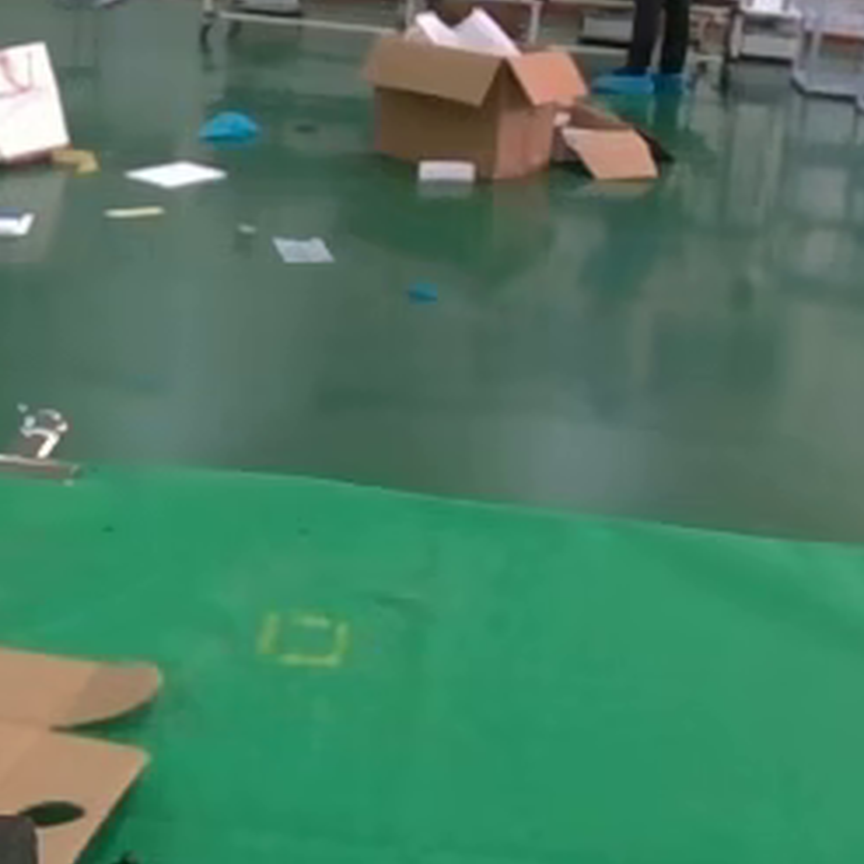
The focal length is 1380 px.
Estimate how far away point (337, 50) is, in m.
6.235
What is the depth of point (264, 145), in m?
4.686
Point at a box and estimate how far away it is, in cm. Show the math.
Pixel: (449, 103)
Edges: (376, 100), (554, 116)
Size in the image = √((554 − 376)² + (116 − 100)²) = 179 px
Actual size ≈ 58.4 cm
Depth = focal length × actual size / size in the image = 1380 × 58.4 / 179 = 450.2 cm
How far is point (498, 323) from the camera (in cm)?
327.1
